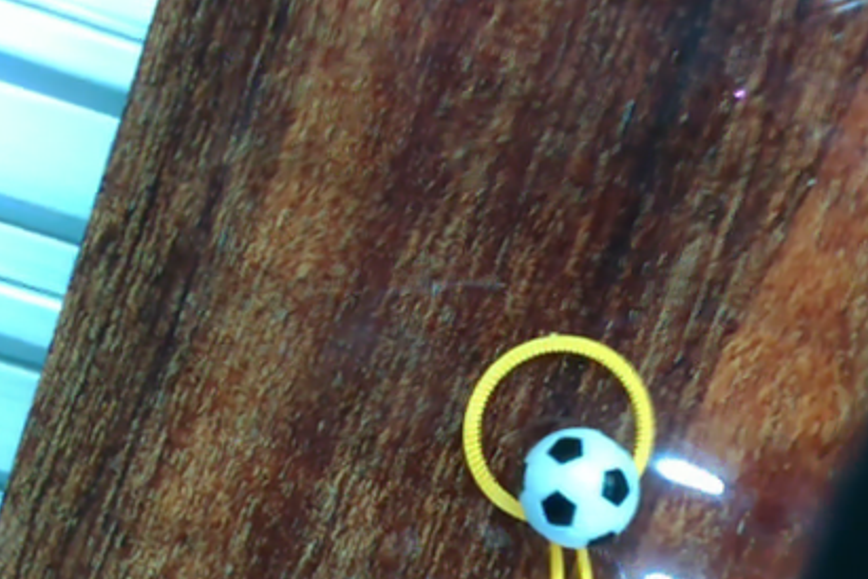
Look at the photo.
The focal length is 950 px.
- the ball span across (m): 0.033
